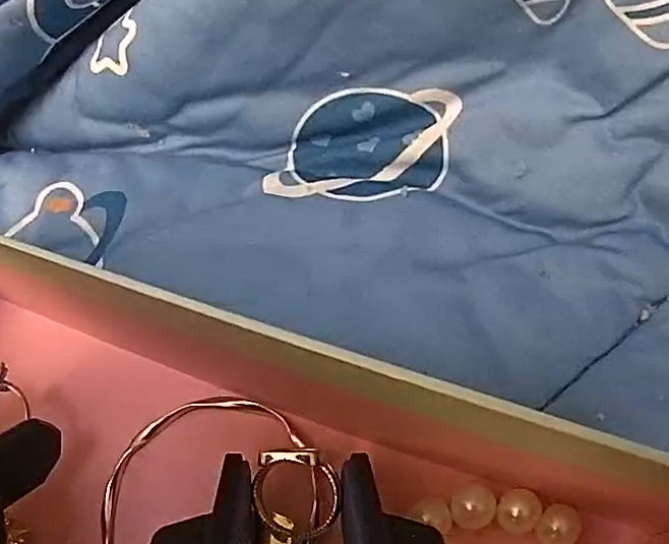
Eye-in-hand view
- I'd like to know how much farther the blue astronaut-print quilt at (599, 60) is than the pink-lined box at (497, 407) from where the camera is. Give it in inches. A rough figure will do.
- 2 in
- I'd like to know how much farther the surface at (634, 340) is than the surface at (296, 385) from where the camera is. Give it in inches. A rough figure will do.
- 1 in
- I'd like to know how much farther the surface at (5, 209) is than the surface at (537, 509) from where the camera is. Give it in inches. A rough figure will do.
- 2 in
